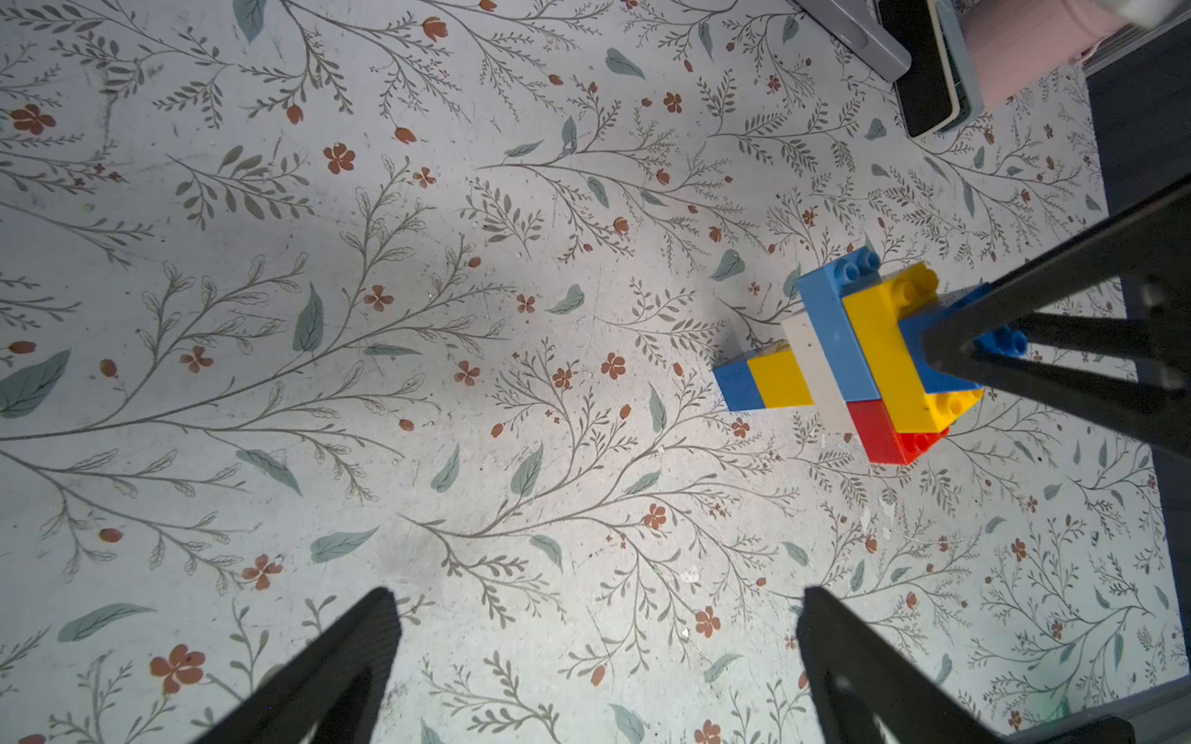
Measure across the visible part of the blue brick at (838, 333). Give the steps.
Real size ≈ 5.8 cm
Edge pixels: (838, 259), (839, 387)
Size in the image = √((839 − 838)² + (387 − 259)²) = 128 px
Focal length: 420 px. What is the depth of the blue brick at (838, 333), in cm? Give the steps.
Depth = focal length × real size / size in the image = 420 × 5.8 / 128 = 19.0 cm
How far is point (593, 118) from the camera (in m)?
0.295
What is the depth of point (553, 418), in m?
0.259
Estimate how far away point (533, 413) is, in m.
0.255
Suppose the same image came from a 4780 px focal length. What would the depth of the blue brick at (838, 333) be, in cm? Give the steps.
Depth = focal length × real size / size in the image = 4780 × 5.8 / 128 = 216.6 cm
